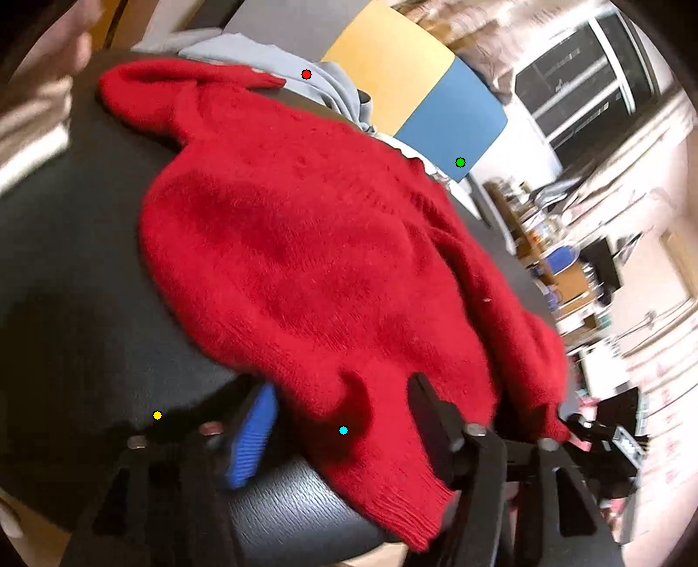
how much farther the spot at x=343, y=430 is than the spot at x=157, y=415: 1.4 inches
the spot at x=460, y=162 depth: 36.9 inches
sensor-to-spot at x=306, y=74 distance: 20.0 inches
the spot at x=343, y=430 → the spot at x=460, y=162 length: 45.4 inches
